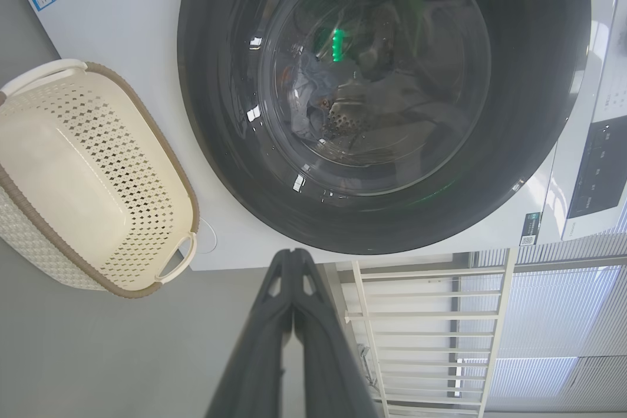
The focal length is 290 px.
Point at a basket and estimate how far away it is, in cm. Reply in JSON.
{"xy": [66, 173], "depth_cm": 43.8}
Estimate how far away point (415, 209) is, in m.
0.408
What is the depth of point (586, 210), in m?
0.405
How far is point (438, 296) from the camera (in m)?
1.434
